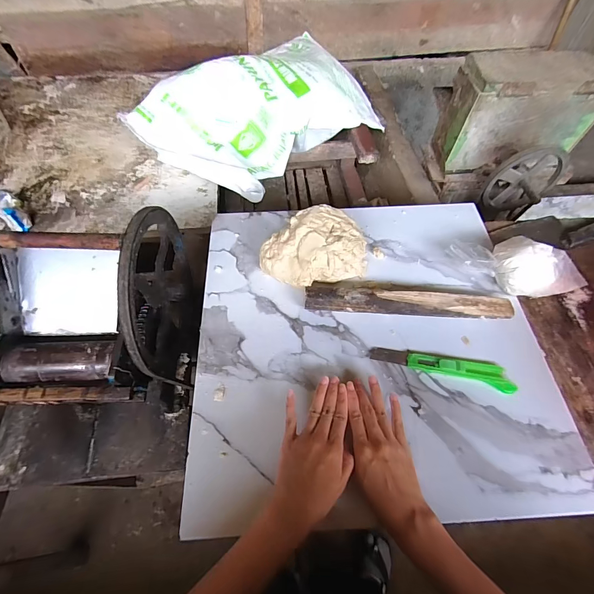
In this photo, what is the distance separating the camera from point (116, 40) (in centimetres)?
118.4

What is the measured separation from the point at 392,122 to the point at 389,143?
110 millimetres

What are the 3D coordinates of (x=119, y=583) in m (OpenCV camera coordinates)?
(-0.540, 0.870, 1.009)

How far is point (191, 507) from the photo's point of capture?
0.386 meters

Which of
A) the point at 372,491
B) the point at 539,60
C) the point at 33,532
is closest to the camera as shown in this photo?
the point at 372,491

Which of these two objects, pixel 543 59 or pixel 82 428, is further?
pixel 543 59

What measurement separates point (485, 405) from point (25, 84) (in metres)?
1.680

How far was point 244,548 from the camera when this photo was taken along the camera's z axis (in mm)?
309

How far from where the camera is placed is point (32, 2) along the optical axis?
3.491 ft

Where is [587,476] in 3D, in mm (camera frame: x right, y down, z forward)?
(348, 215, 399)

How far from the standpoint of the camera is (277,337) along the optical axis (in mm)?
495

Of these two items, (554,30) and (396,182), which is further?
(554,30)

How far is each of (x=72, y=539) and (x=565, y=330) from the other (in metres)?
1.404

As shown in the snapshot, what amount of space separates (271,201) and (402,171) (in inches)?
17.33

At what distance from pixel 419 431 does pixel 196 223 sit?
71.9 cm

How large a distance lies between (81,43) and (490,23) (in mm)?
1597

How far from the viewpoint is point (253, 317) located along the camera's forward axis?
0.512 meters

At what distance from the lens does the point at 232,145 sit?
942 mm

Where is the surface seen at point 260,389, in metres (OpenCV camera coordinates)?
(-0.050, 0.127, 0.457)

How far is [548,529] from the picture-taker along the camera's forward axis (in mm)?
1071

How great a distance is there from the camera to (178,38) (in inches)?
47.27

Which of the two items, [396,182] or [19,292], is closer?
[19,292]

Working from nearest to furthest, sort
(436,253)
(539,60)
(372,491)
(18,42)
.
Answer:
1. (372,491)
2. (436,253)
3. (539,60)
4. (18,42)
